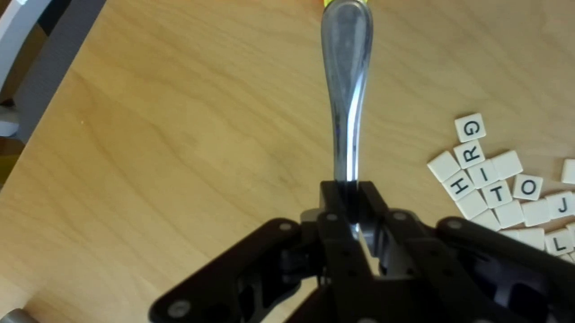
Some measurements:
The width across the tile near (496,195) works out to 2.0cm.
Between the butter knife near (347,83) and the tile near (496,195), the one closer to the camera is the butter knife.
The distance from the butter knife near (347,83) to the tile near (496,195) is 18.1cm.
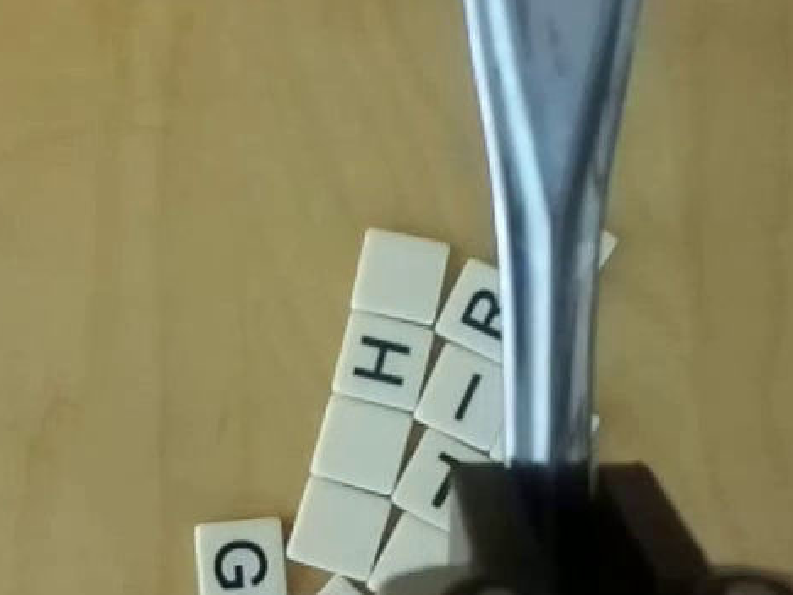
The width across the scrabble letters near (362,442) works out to 1.9cm.
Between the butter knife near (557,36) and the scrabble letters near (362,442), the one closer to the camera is the butter knife.
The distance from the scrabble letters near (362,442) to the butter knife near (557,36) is 13.7cm.
